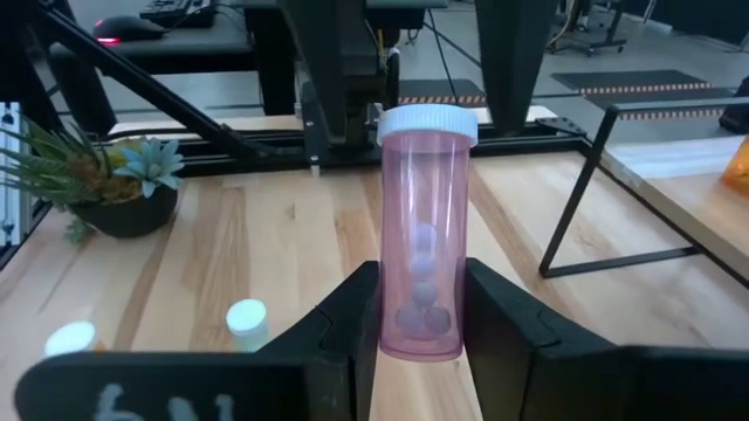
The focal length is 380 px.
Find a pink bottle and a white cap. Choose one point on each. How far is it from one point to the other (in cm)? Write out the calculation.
Pink bottle: pixel (427, 135), depth ≈ 9.6 cm
White cap: pixel (442, 117), depth ≈ 9.1 cm
Offset across the image ≈ 0.4 cm
Depth offset = 9.6 - 9.1 = 0.5 cm
Straight-line distance = √(offset across the image² + depth offset²) = √(0.4² + 0.5²) = 0.6 cm
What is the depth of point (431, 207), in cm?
9.6
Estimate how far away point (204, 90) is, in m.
2.684
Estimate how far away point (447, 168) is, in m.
0.097
